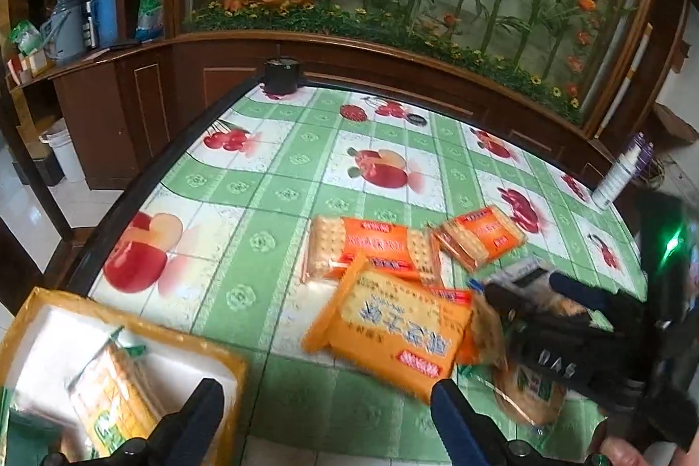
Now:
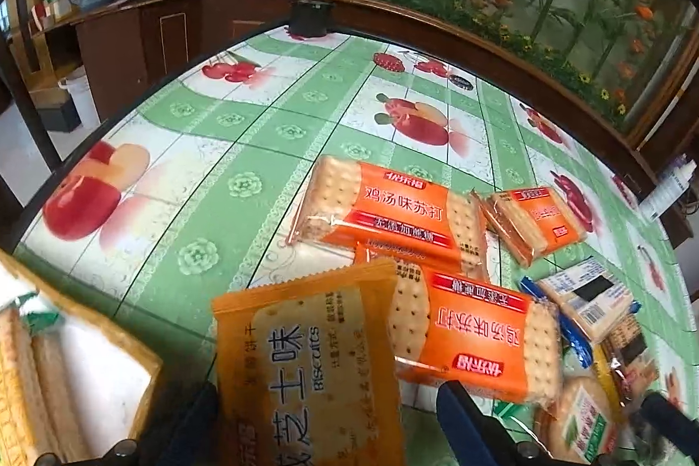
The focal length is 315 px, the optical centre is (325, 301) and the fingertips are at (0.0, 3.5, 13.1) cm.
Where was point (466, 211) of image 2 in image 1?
[422, 241]
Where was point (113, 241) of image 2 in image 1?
[170, 291]
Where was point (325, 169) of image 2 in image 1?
[319, 226]
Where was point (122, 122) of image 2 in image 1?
[152, 195]
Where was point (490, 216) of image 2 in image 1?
[442, 240]
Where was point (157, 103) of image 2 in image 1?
[175, 176]
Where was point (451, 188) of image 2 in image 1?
[411, 224]
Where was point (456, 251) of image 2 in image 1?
[416, 272]
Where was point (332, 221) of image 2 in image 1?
[330, 264]
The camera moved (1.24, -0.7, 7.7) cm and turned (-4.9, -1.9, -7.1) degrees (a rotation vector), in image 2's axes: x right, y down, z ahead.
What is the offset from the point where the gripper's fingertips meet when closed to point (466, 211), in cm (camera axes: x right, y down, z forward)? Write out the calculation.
Same point in image 1: (422, 241)
Lens distortion: too large to triangulate
Depth ~ 17.2 cm
Right of the camera ~ 8.6 cm
Down from the camera ~ -5.5 cm
From the fingertips = (right, down, depth) - fingertips = (8.6, -5.5, 17.2) - (0.0, 3.5, 13.1) = (8.6, -9.0, 4.1) cm
Between the fingers? no
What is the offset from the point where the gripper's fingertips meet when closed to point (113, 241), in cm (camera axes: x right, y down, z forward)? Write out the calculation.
Same point in image 1: (170, 291)
Lens distortion: too large to triangulate
Depth ~ 14.8 cm
Right of the camera ~ -12.2 cm
Down from the camera ~ -3.5 cm
From the fingertips = (right, down, depth) - fingertips = (-12.2, -3.5, 14.8) - (0.0, 3.5, 13.1) = (-12.2, -7.0, 1.7) cm
Between the fingers? no
